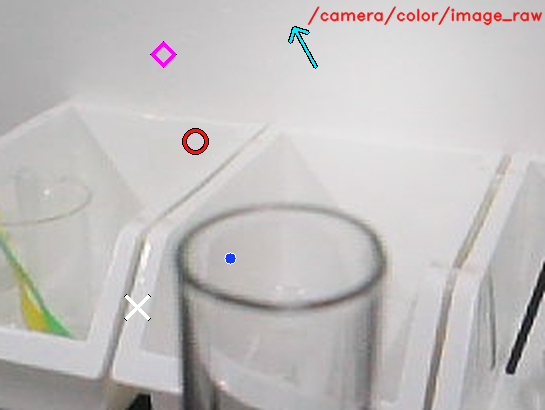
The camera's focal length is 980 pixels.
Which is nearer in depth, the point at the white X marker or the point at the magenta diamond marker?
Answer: the point at the white X marker
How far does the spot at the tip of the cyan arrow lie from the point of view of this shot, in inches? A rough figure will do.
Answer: 25 inches
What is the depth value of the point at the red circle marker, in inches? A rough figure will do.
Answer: 26 inches
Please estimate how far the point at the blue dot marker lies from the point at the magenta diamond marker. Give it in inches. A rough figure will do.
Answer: 23 inches
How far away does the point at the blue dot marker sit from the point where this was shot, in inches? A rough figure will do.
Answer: 4 inches
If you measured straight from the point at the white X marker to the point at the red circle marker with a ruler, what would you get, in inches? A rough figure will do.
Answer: 8 inches
